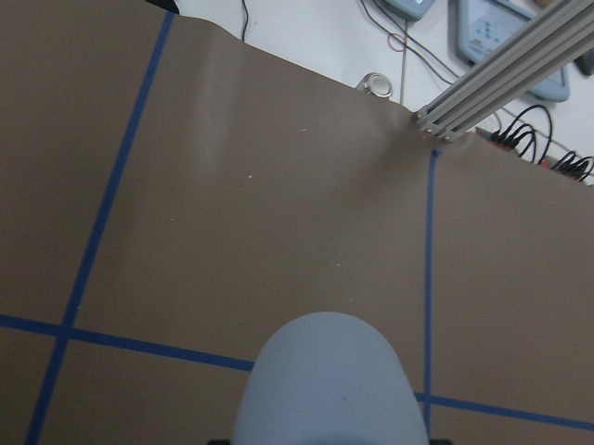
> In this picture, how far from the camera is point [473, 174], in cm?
Approx. 65.1cm.
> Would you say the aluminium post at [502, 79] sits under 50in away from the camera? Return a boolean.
True
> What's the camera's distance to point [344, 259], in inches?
Approx. 20.8in.
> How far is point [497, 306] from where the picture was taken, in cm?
Approx. 59.6cm.
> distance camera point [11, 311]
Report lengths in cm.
Approx. 38.8cm.
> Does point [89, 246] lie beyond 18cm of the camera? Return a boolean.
True
